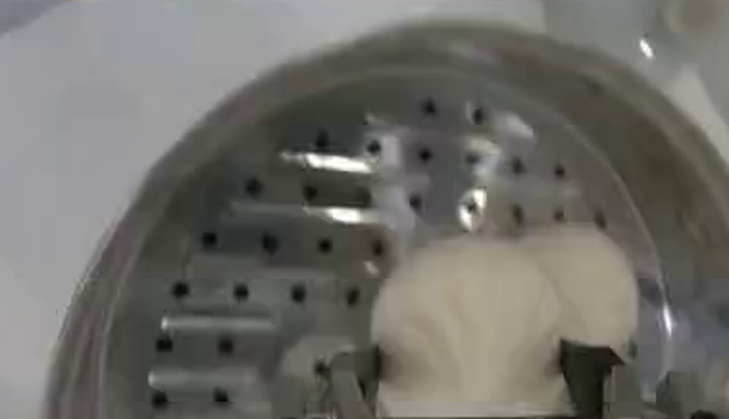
**Question:** Is the perforated tray @ (239, 329) less than 5 inches out from the lens?
**Answer:** No

**Question:** Is the spot at pixel (22, 206) less than 30 inches out from the lens?
**Answer:** Yes

**Question:** Is the spot at pixel (75, 79) less than 38 inches out from the lens?
**Answer:** Yes

**Question:** Is the spot at pixel (60, 245) less than 40 inches out from the lens?
**Answer:** Yes

**Question:** Is the spot at pixel (272, 24) less than 10 inches out from the lens?
**Answer:** No

**Question:** Is the spot at pixel (535, 185) less than 5 inches out from the lens?
**Answer:** No

**Question:** How far off is the spot at pixel (181, 243) from whoever took this picture?
**Answer:** 10.8 inches

**Question:** Based on this photo, what's the distance between the spot at pixel (22, 206) and the perforated tray @ (239, 329)?
**Answer:** 8.1 inches

